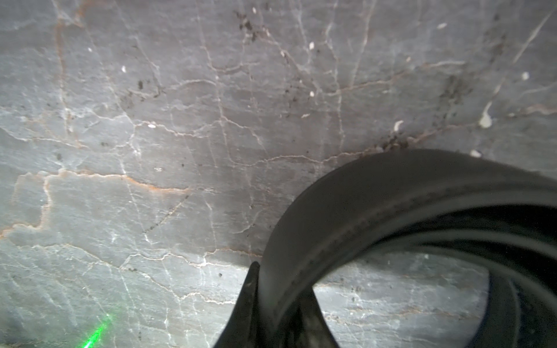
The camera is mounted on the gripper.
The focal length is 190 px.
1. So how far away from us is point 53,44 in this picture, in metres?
Approximately 0.074 m.
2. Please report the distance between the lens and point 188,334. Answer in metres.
Approximately 0.118 m.
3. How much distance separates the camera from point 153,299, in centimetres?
Approximately 11.3 cm.
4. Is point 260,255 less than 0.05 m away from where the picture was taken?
No.
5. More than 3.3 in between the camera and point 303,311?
No.
